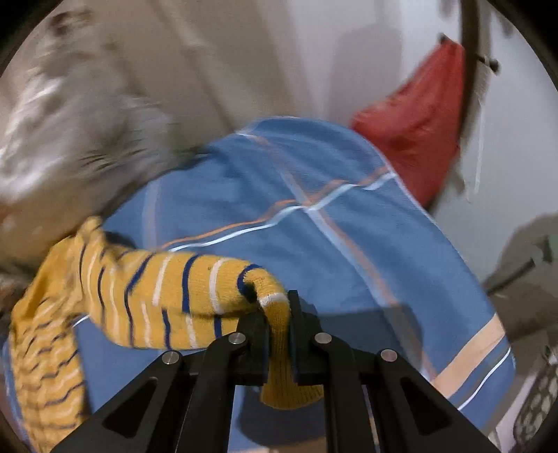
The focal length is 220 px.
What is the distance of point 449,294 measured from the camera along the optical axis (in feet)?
0.43

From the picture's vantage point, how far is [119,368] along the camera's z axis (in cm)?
14.0

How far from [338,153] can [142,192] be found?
0.902 ft

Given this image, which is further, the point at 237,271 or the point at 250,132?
the point at 250,132

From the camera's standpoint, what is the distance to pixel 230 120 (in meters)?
0.30

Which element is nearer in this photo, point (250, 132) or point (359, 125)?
point (250, 132)

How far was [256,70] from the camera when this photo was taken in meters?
0.25

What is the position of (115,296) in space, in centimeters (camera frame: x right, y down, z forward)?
(-13.4, 4.8, 13.9)

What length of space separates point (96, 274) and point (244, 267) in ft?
0.52

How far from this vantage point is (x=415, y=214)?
7.01 inches

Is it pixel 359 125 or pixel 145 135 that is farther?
pixel 359 125

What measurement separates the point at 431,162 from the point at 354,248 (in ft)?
1.10

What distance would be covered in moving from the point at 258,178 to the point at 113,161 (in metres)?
0.22

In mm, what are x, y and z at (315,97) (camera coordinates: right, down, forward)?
(96, -342, 431)

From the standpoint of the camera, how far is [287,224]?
0.19m

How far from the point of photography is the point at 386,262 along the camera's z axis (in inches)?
6.25

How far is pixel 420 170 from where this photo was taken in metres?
0.34
